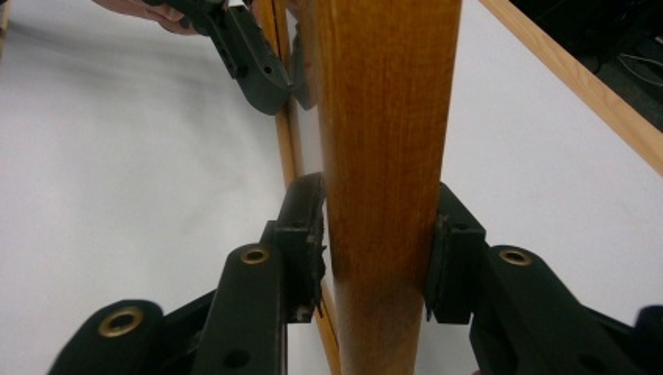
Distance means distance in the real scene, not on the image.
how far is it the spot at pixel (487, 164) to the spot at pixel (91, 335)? 28 centimetres
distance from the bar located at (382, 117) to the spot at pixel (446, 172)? 22 centimetres
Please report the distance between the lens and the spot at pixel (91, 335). 5 centimetres
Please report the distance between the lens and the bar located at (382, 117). 6 centimetres
